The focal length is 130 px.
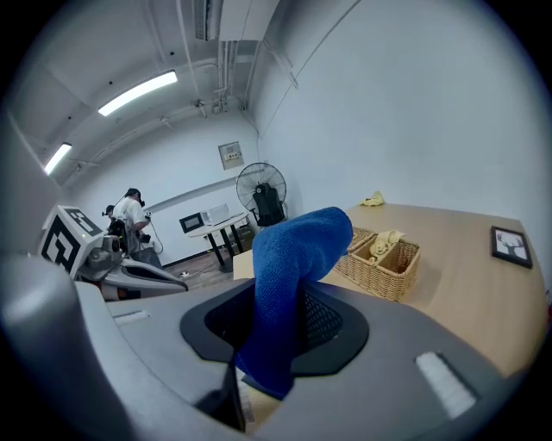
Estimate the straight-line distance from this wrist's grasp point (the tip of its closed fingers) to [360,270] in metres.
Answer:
0.267

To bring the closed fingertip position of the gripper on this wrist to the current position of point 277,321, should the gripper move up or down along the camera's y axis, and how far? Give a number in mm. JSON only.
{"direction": "down", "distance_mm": 23}

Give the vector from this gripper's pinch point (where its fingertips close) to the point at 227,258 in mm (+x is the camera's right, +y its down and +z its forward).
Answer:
(-914, 705, 2143)

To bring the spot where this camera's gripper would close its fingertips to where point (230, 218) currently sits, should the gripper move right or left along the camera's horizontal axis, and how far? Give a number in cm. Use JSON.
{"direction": "left", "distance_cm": 72.7}

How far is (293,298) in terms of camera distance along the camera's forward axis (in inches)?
3.42

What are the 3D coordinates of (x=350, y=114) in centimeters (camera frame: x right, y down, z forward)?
(53.3, -75.6, 72.4)

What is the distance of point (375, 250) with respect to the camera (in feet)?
0.962

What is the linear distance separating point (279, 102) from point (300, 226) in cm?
214.4

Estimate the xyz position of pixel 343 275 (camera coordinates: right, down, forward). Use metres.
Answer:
(0.187, 0.163, 0.327)

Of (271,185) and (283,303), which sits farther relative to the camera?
(271,185)

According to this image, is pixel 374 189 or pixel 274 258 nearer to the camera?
pixel 274 258

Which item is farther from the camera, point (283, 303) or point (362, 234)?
point (362, 234)

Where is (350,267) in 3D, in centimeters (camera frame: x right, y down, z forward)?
(18.8, 12.8, 29.7)

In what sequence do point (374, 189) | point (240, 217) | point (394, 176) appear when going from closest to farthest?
point (394, 176), point (374, 189), point (240, 217)

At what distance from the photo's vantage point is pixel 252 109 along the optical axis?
2.474m

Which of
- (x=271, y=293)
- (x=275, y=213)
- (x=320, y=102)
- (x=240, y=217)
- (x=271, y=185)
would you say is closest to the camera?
(x=271, y=293)

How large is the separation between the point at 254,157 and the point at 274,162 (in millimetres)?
798

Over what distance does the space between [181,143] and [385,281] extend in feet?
11.787

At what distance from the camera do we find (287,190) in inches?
90.85

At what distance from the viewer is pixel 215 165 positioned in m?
2.640

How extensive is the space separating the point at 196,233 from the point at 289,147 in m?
1.773

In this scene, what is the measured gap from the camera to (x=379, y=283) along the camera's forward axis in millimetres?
220

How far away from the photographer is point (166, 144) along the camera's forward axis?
2.139 metres

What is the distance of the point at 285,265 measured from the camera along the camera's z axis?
0.292ft

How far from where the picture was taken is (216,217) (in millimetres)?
1738

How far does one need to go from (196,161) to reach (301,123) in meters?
2.381

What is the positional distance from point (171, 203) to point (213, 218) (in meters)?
1.649
